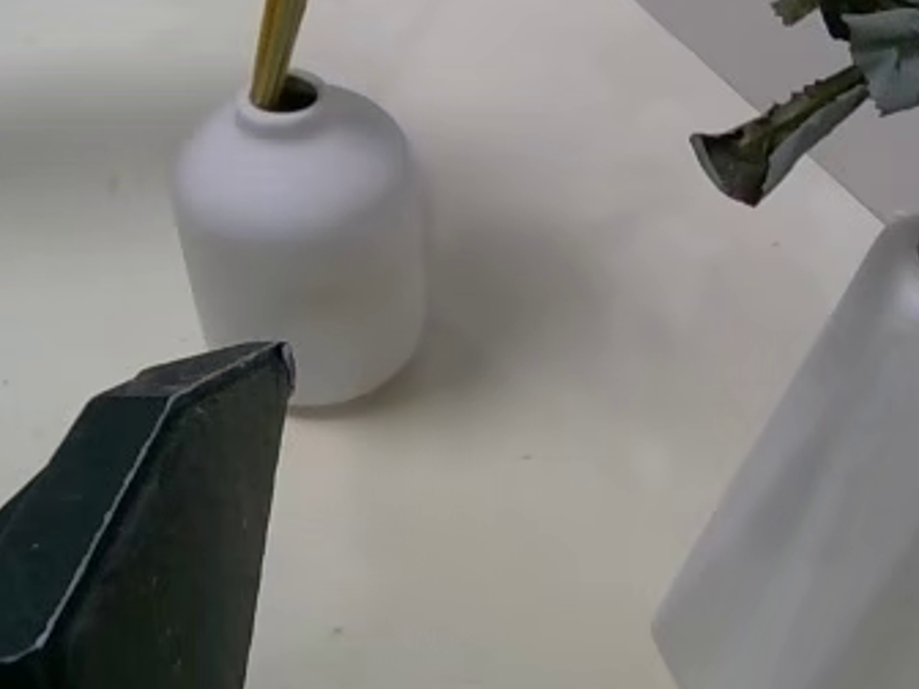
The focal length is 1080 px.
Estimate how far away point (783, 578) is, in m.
0.230
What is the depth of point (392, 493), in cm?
31.5
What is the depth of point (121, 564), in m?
0.063
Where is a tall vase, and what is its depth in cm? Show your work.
Pixel: (302, 209)
Endpoints: (187, 262), (421, 223)
Size in the image = sqrt((421 - 187)^2 + (262 - 223)^2) = 237 px
Actual size ≈ 6.6 cm
Distance = focal length * actual size / size in the image = 1080 * 6.6 / 237 = 30.1 cm
